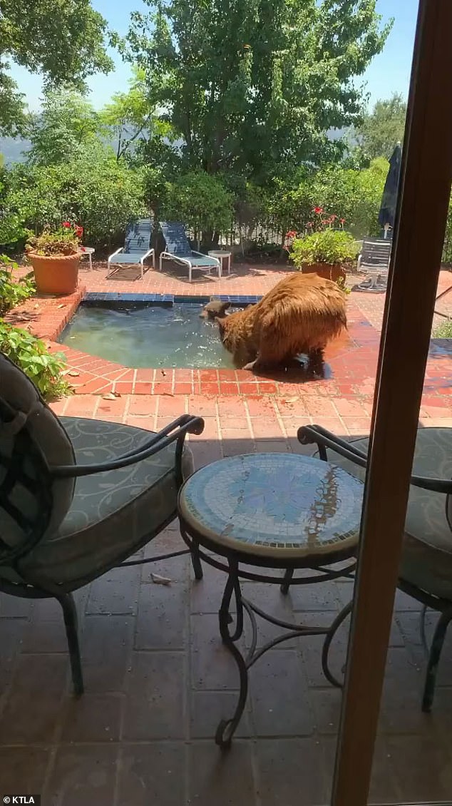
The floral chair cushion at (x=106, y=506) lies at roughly 245 cm from the camera.
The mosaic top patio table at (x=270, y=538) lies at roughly 224 cm from the camera.
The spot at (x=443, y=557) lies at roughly 225 cm from the camera.
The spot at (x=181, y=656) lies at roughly 263 cm from the camera.
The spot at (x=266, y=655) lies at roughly 266 cm from the camera.
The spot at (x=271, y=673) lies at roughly 259 cm from the camera.
